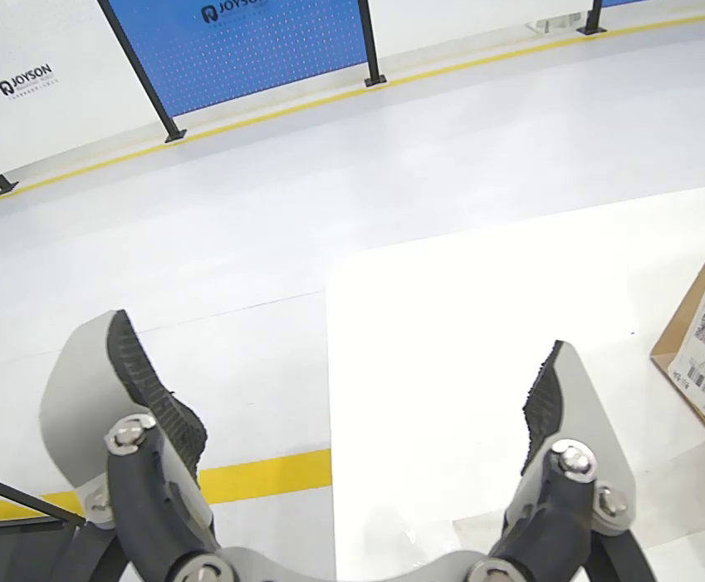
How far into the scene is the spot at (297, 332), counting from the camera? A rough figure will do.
1.3 m
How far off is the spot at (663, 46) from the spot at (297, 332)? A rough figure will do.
2.7 m
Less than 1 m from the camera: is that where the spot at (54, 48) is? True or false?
false
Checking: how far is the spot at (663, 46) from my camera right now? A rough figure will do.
2.3 m
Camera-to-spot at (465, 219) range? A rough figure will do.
1.5 m
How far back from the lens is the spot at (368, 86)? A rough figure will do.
2.7 m
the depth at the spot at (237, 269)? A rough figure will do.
1.6 m
